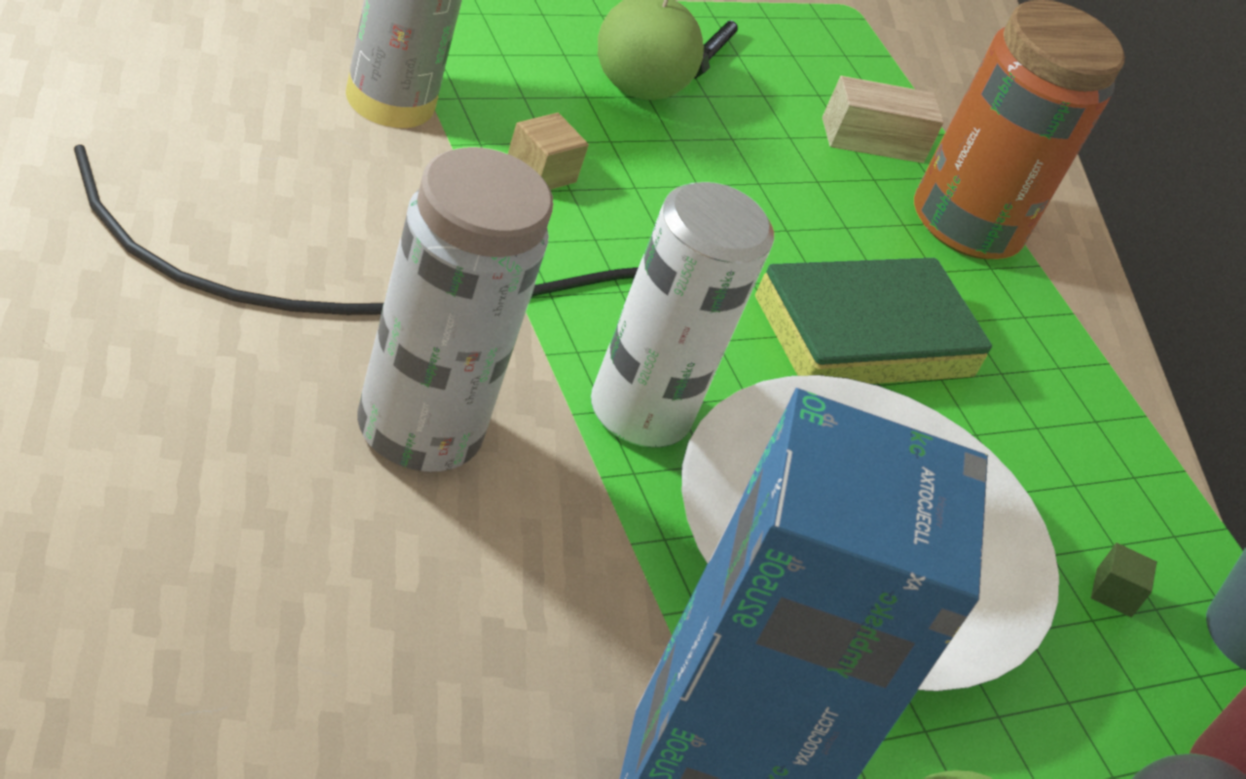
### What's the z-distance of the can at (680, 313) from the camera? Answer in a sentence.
The camera sees the can at (680, 313) at a depth of 80.8 cm.

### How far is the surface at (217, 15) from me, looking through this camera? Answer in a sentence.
From the viewpoint of this photo, the surface at (217, 15) is 102.2 cm away.

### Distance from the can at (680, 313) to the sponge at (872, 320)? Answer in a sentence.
From the sponge at (872, 320) to the can at (680, 313) it is 18.1 cm.

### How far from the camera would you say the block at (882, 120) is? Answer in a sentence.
Relative to the camera, the block at (882, 120) sits at a depth of 108.8 cm.

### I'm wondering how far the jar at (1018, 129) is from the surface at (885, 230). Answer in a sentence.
Measured in 3D, the distance from the surface at (885, 230) to the jar at (1018, 129) is 10.5 cm.

